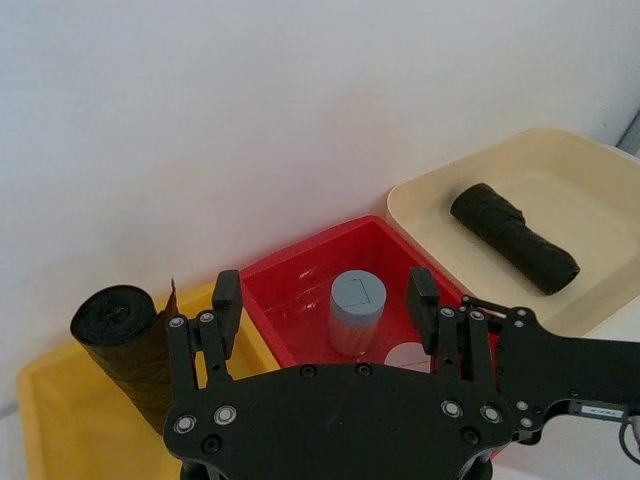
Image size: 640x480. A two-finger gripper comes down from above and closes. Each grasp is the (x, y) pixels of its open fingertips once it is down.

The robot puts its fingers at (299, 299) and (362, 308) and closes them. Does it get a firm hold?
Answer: No

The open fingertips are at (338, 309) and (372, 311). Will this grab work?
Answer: No

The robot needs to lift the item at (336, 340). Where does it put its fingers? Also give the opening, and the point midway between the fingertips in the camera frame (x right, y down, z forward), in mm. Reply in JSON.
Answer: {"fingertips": [[319, 304], [392, 316]], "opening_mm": 71, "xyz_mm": [34, 64, 380]}

